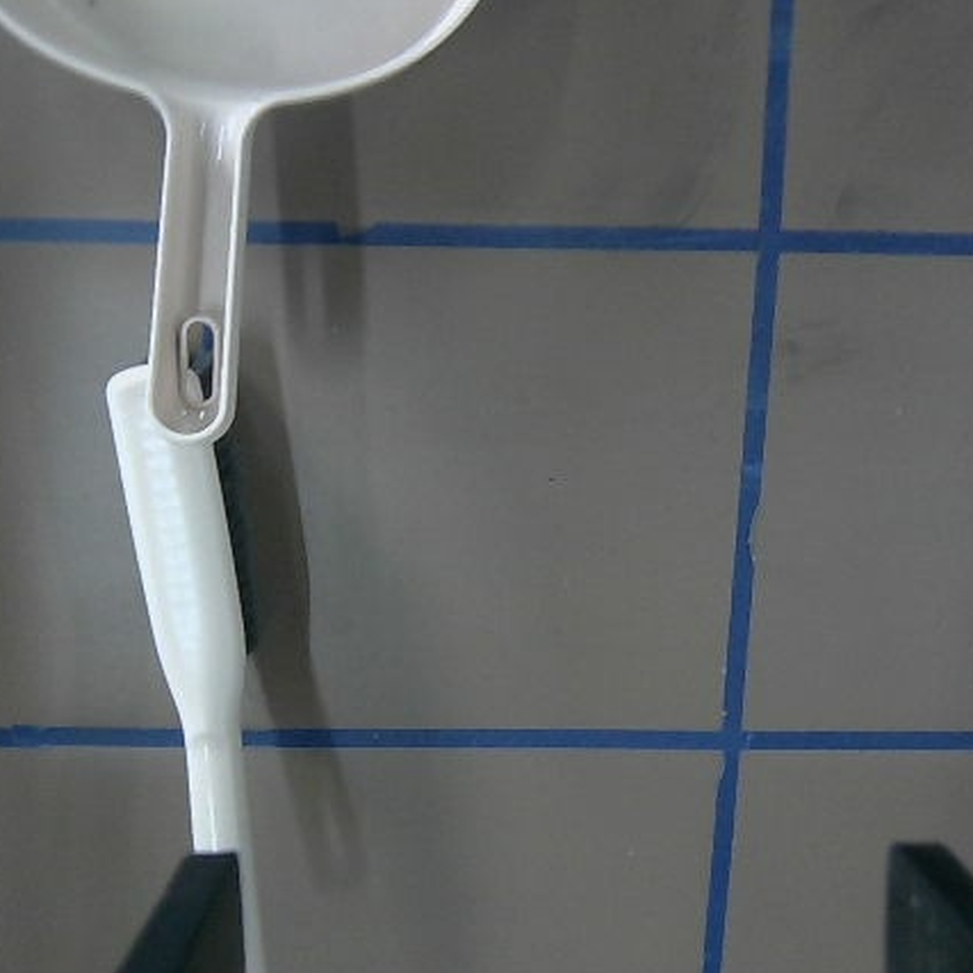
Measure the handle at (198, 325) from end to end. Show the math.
True size ≈ 12.0 cm
Endpoints: (193, 441), (208, 113)
Size in pixels = √((208 - 193)² + (441 - 113)²) = 328 px
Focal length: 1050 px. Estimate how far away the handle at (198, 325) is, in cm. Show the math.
Depth = focal length · true size / size in pixels = 1050 · 12.0 / 328 = 38.4 cm
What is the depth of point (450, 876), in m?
0.526
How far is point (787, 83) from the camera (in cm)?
44.8
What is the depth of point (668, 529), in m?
0.490
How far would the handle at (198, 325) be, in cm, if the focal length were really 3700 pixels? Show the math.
Depth = focal length · true size / size in pixels = 3700 · 12.0 / 328 = 135.4 cm
